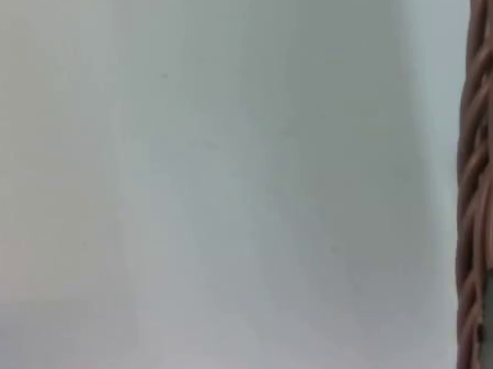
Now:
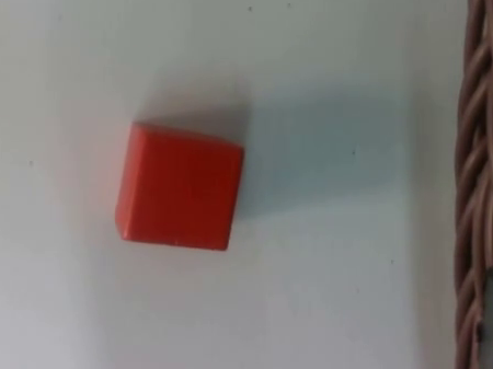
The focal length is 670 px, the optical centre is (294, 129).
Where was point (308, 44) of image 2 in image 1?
out of view
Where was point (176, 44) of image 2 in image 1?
out of view
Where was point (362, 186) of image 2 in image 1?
out of view
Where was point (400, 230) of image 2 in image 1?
out of view
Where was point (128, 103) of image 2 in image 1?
out of view
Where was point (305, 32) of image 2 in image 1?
out of view
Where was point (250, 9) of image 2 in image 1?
out of view
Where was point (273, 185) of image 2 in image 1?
out of view
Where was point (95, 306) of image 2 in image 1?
out of view
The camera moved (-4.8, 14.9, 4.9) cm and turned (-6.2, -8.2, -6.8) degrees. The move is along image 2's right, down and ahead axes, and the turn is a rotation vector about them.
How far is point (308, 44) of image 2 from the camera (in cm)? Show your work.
In image 1: out of view, so can't triangulate
Depth by eye ≈ 21.8 cm
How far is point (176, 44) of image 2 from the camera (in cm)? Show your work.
In image 1: out of view, so can't triangulate
Depth by eye ≈ 20.3 cm
